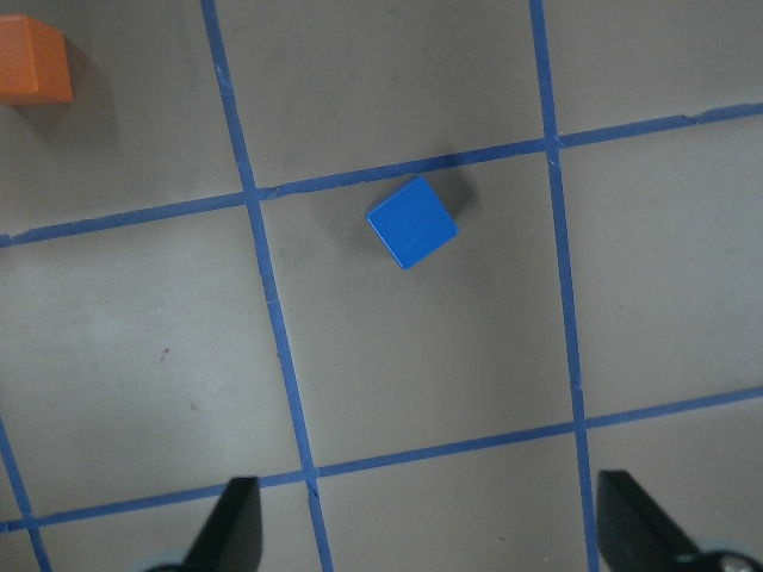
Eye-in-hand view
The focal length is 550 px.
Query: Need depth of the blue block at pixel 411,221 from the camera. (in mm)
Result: 390 mm.
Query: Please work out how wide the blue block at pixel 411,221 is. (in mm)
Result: 48 mm.
